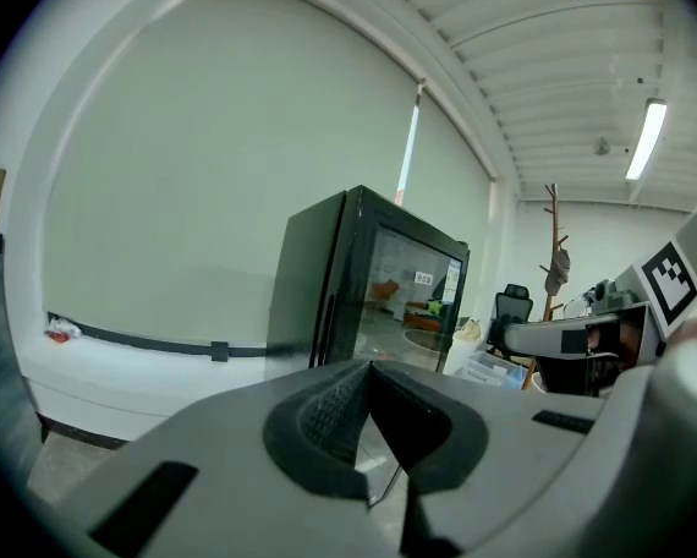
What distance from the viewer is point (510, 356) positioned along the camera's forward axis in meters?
1.652

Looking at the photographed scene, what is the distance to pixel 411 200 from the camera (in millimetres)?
1180

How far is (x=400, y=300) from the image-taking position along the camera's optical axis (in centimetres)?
31.1

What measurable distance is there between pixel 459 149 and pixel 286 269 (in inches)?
80.59

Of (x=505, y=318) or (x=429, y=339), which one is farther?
(x=505, y=318)

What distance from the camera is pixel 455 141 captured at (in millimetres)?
1376

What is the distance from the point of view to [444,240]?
35.5cm

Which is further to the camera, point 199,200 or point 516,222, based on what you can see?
point 516,222

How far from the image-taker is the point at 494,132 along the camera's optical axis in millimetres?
1390

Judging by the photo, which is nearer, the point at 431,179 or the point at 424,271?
the point at 424,271

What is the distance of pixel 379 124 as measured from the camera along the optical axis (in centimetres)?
93.5

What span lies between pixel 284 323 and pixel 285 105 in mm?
962

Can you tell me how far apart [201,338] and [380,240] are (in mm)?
890

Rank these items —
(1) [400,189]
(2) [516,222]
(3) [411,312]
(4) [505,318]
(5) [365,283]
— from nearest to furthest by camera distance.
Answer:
(5) [365,283]
(3) [411,312]
(1) [400,189]
(4) [505,318]
(2) [516,222]

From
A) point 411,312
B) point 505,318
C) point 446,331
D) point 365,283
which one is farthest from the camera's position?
point 505,318

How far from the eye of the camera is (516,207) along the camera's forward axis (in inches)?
90.47

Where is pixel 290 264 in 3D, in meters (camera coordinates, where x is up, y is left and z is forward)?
(0.033, 0.140, 0.437)

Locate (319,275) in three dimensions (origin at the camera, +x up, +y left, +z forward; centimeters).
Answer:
(0.5, 4.5, 28.7)

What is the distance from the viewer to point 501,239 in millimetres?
1916

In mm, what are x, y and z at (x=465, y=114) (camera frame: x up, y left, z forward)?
(1602, -1098, 1195)

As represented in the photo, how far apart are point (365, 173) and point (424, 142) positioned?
27.64 inches

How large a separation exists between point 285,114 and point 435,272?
0.954m

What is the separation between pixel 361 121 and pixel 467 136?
1450 mm
